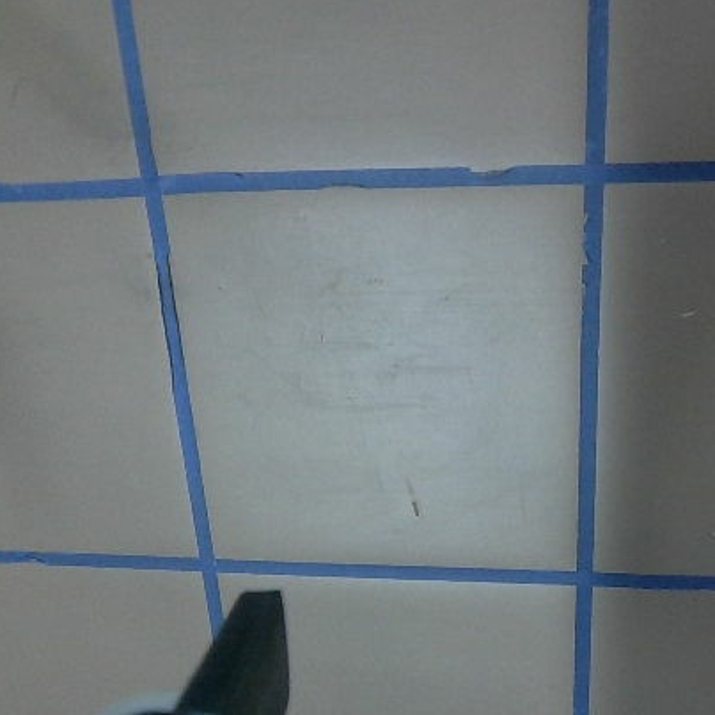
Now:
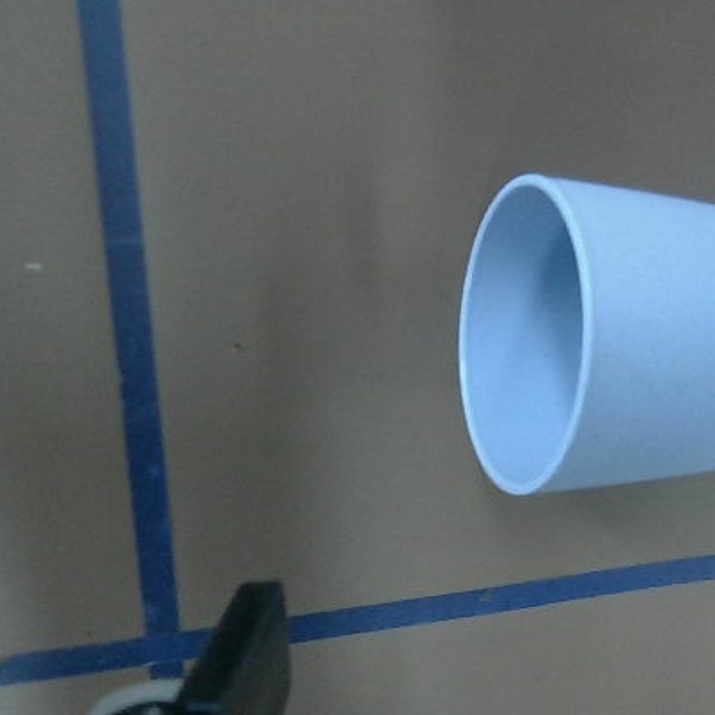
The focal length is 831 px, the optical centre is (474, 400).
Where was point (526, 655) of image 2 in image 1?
out of view
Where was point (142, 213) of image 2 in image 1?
out of view
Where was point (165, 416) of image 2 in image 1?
[612, 16]
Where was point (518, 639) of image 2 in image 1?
out of view
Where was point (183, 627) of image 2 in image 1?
[604, 162]
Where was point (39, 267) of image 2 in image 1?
out of view
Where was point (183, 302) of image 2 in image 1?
out of view
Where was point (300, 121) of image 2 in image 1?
out of view
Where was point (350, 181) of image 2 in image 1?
out of view
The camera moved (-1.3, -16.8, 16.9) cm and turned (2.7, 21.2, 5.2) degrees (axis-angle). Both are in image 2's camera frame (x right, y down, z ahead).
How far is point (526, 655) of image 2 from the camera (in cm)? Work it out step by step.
In image 1: out of view, so can't triangulate
Depth by eye: about 28.7 cm
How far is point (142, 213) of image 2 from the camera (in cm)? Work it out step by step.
In image 1: out of view, so can't triangulate
Depth by eye: about 21.4 cm
